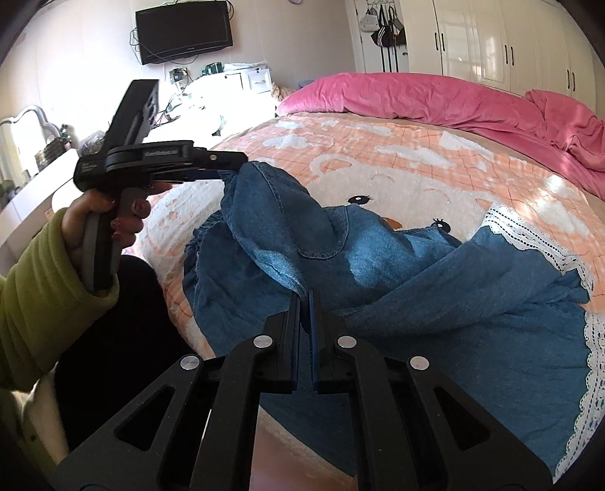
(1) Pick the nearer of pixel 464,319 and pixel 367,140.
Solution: I'd say pixel 464,319.
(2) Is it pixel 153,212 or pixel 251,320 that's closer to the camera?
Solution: Pixel 251,320 is closer to the camera.
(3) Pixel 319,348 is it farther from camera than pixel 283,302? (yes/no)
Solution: No.
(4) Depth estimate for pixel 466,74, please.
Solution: That's 58.6in.
